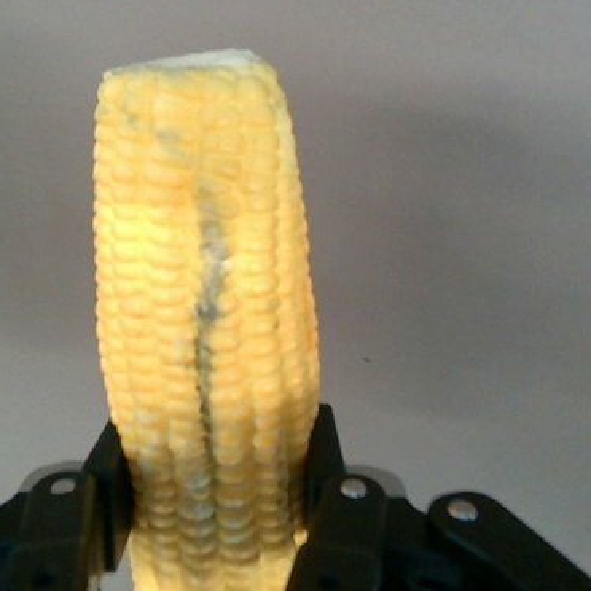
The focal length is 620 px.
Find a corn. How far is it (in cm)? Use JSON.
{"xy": [206, 316], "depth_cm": 11.5}
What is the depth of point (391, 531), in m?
0.110
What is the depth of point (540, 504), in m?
0.373
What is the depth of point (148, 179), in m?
0.111
